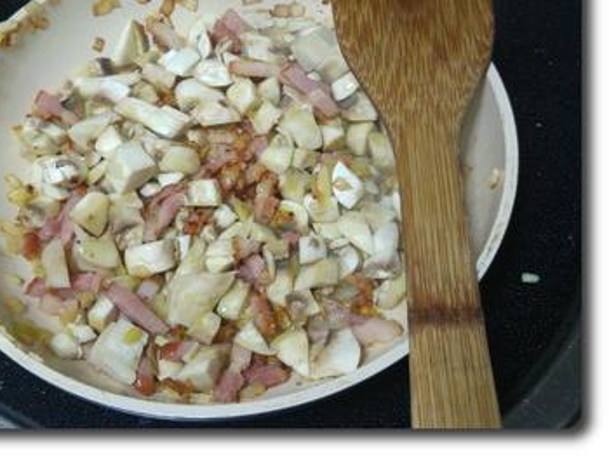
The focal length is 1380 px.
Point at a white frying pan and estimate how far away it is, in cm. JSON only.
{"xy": [66, 51], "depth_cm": 63.3}
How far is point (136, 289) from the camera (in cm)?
55.8
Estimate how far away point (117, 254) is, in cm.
56.5
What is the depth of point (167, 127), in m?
0.589
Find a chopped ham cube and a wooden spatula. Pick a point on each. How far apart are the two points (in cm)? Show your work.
Chopped ham cube: at (136, 308), depth: about 55.0 cm
Wooden spatula: at (423, 115), depth: about 53.3 cm
Gap across the image: about 13.6 cm
Depth gap = 55.0 - 53.3 = 1.7 cm
Total distance = sqrt(gap across the image^2 + depth gap^2) = sqrt(13.6^2 + 1.7^2) = 13.7 cm
